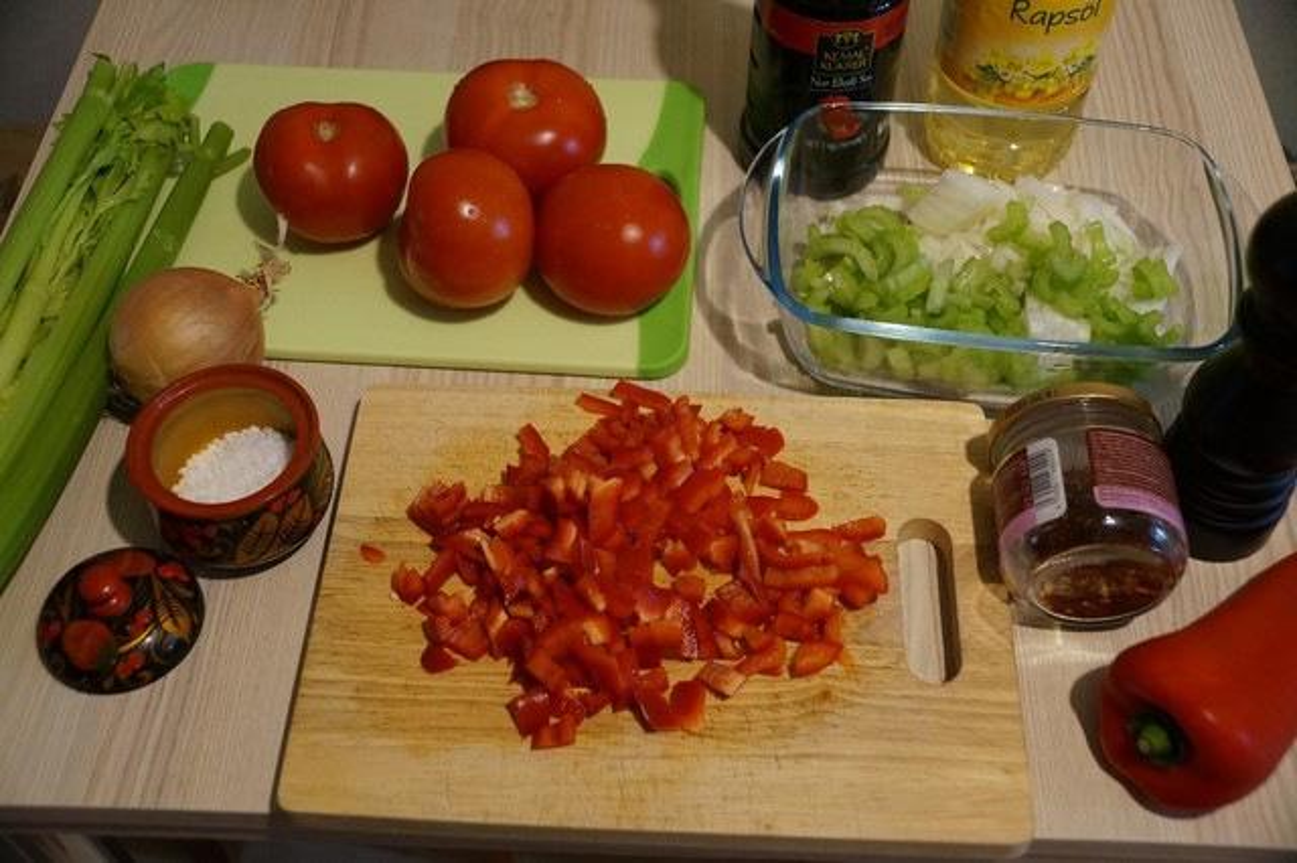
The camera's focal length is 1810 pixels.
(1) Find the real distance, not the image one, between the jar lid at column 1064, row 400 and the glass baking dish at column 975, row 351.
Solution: Approx. 6.6 cm
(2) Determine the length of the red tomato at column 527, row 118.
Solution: Approx. 7.9 cm
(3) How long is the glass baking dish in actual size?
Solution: Approx. 24.8 cm
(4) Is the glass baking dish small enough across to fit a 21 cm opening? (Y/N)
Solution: Y
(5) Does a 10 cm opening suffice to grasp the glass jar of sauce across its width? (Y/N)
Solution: Y
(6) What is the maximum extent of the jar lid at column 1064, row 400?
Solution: Approx. 6.4 cm
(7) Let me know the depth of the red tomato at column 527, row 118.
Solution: Approx. 89.3 cm
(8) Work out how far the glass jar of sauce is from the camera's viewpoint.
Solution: Approx. 74.7 cm
